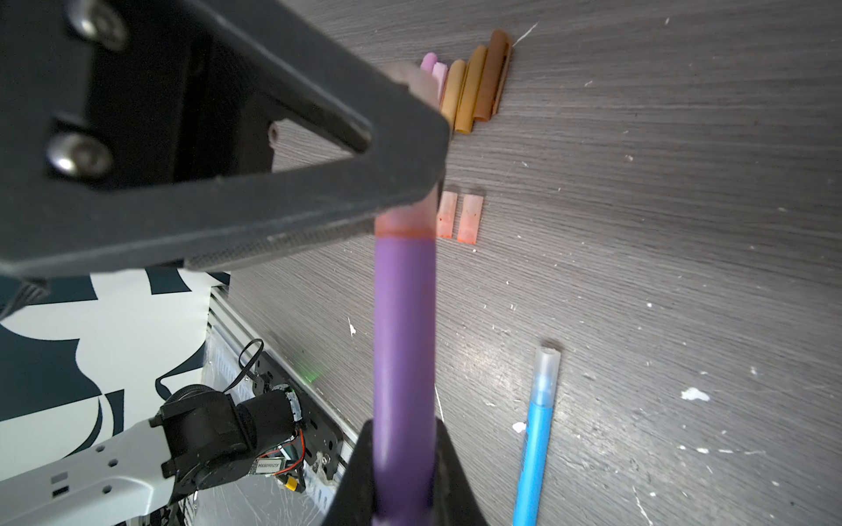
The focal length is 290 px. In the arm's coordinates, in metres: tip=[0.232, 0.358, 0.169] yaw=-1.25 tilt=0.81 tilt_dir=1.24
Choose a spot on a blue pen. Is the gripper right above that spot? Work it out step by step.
Blue pen: pixel (548, 357)
Where the gripper would land: (546, 339)
Gap right in the image ≈ 0.003 m
Gap up in the image ≈ -0.009 m
Image right, in the arm's axes = (cos(yaw), sin(yaw)) = (cos(-1.25), sin(-1.25)) = (0.315, -0.949)
Image up, in the arm's axes = (-sin(yaw), cos(yaw)) = (0.949, 0.315)
Move = gap right × image right + gap up × image up = 0.003 × (0.315, -0.949) + (-0.009) × (0.949, 0.315) = (-0.008, -0.006) m
Goal = tip + move = (0.232, 0.358) + (-0.008, -0.006) = (0.224, 0.352) m
Distance to move = √((-0.008)² + (-0.006)²) = 0.010 m
Lined up (within 0.02 m)? 0.010 < 0.02, so yes
